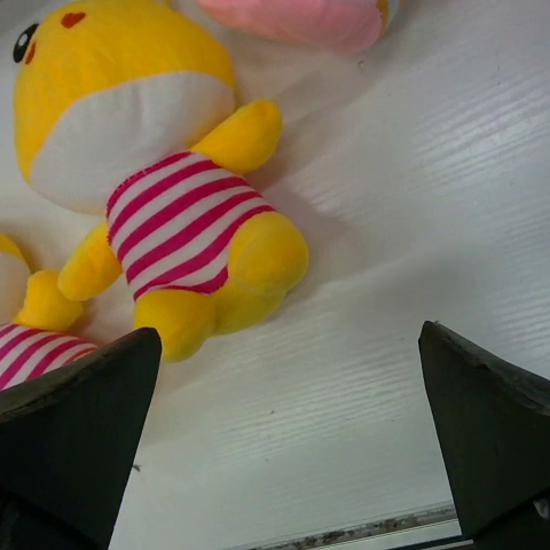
fingertips → the leg @ (181, 314): 69 mm
